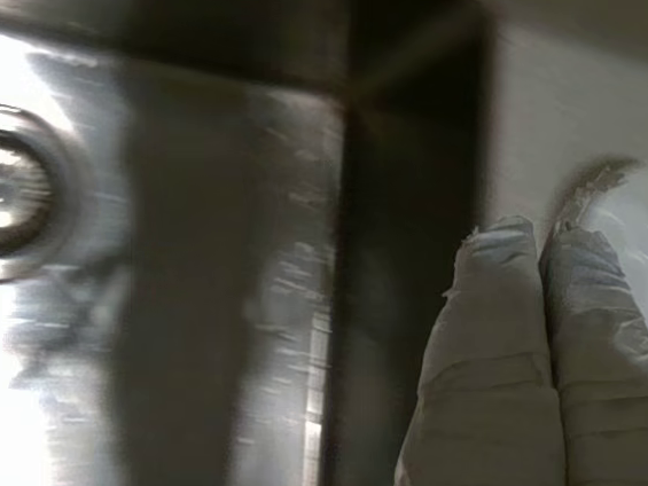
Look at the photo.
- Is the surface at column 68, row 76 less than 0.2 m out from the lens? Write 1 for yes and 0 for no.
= 0
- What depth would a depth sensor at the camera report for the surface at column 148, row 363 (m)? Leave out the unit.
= 0.561
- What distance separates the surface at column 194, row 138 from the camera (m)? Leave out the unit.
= 0.595
